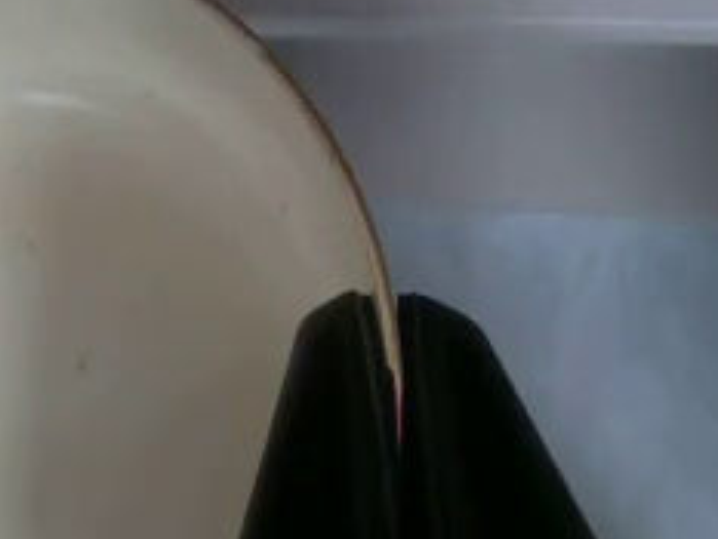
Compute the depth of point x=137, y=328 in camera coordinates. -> 16.9 cm or so.
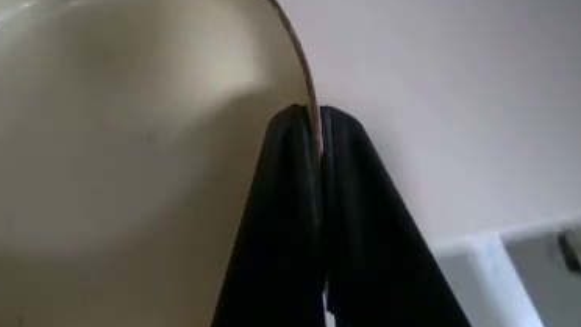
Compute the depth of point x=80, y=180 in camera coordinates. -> 17.2 cm or so.
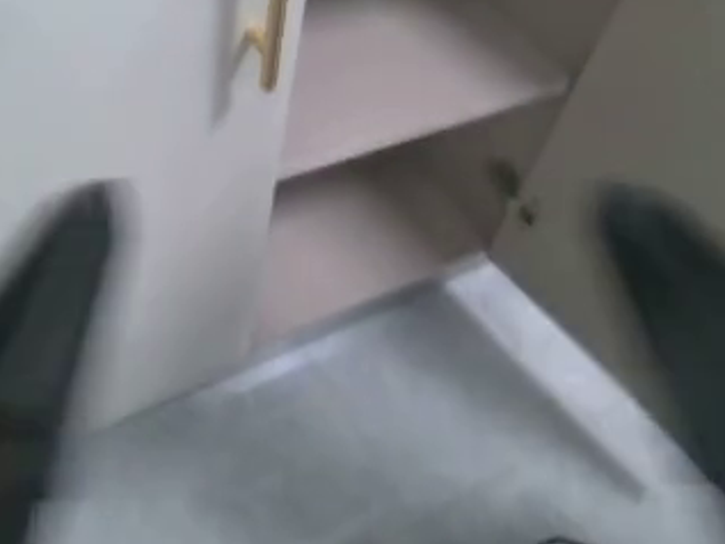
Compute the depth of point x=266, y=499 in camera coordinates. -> 87.9 cm or so.
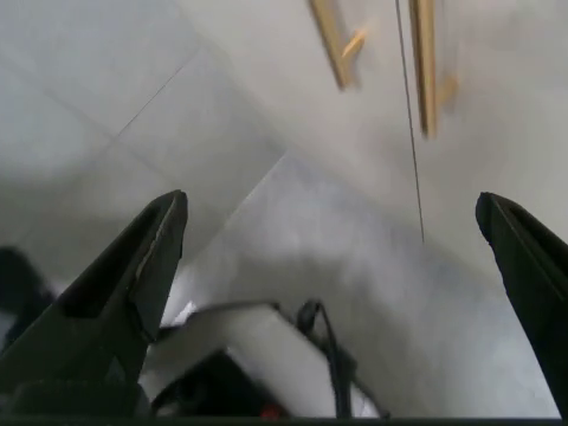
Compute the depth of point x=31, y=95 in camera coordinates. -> 52.0 cm or so.
